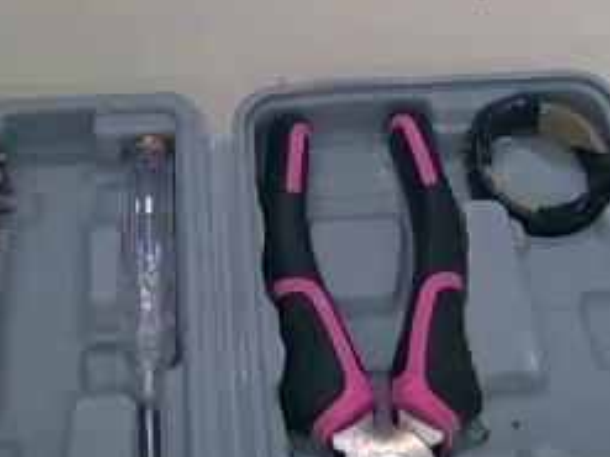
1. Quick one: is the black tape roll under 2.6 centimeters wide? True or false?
false
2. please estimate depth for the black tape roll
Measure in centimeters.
29.6 centimeters
